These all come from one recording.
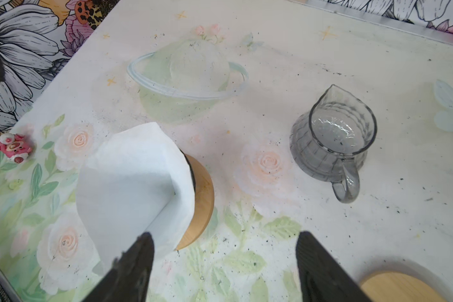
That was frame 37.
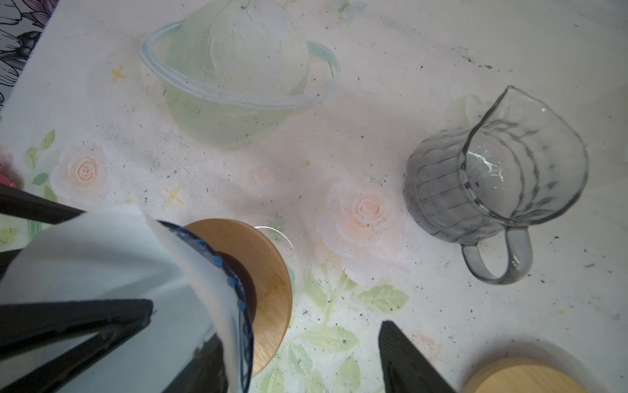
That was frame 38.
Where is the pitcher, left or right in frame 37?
Right.
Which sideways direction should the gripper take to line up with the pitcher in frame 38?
Right.
